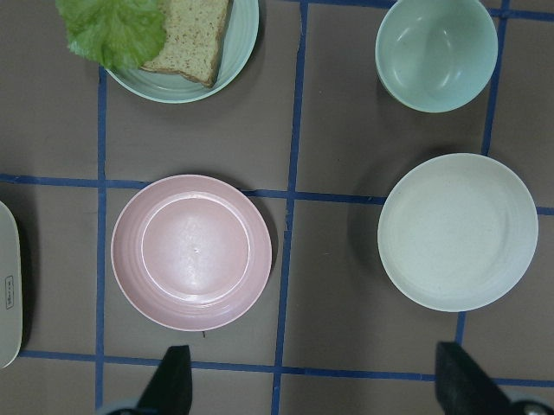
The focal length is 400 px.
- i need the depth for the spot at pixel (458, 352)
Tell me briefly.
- Approximately 0.136 metres.
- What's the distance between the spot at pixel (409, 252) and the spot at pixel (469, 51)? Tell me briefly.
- The distance is about 0.253 metres.
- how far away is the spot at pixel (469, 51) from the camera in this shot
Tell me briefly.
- I'd say 0.468 metres.
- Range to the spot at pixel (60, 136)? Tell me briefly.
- Approximately 0.507 metres.
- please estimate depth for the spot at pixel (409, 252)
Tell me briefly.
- Maybe 0.521 metres.
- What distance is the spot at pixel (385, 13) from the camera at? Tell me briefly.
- Its depth is about 0.490 metres.
